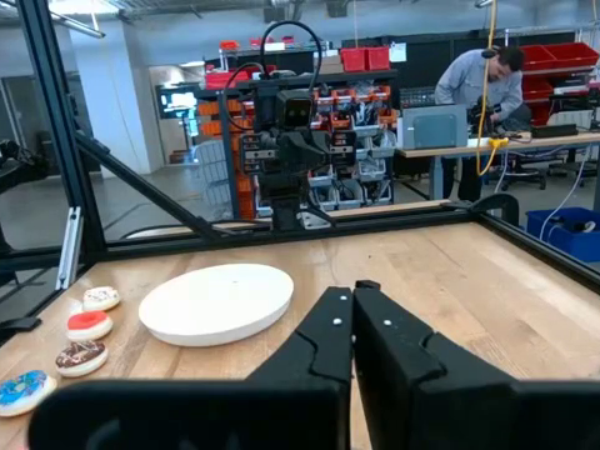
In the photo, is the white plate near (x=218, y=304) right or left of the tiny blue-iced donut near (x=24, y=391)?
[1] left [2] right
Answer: 2
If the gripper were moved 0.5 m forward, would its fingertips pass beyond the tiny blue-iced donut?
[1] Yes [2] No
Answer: 1
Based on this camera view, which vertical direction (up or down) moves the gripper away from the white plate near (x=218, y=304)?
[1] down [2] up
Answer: 2
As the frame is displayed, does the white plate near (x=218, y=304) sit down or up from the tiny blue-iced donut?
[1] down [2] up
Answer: 2
